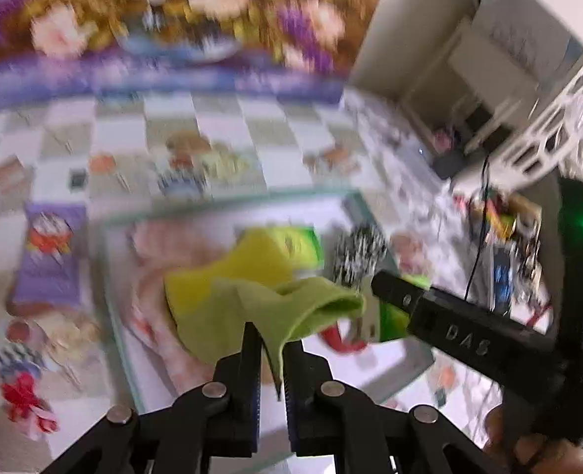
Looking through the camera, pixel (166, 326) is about 0.196 m away.
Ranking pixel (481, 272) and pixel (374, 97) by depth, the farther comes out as pixel (374, 97).
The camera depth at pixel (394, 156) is 0.506 m.
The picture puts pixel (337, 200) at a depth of 0.377 m.
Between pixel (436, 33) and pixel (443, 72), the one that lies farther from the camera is pixel (443, 72).
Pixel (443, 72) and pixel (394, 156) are 0.367 m apart.
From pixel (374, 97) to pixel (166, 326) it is 0.615 m.
